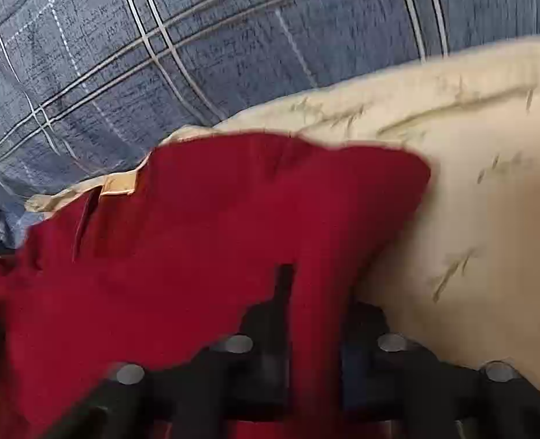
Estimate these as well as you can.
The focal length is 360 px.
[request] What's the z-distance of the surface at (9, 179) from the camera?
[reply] 326 millimeters
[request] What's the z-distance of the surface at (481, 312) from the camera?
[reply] 105 millimeters
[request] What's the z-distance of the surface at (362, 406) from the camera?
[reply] 69 millimeters
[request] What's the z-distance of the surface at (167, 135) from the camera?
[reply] 258 millimeters
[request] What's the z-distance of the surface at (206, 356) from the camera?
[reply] 80 millimeters
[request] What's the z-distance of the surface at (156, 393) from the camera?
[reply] 72 millimeters
